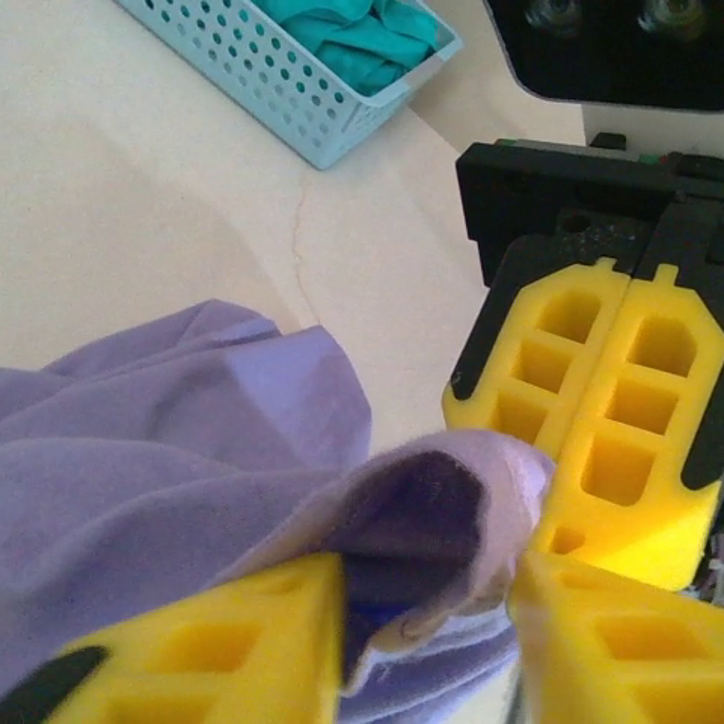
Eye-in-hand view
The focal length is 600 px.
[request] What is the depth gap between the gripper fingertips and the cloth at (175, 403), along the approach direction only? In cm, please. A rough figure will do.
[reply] Along the tool axis, the cloth at (175, 403) sits beyond the tool tip by 17 cm.
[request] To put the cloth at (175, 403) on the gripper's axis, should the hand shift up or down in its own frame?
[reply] For pointing at the cloth at (175, 403), the required vertical shift in the gripper's frame is down.
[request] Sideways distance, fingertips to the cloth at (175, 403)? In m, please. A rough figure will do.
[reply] Measured sideways from the fingers, the position of the cloth at (175, 403) is 0.12 m to the left.
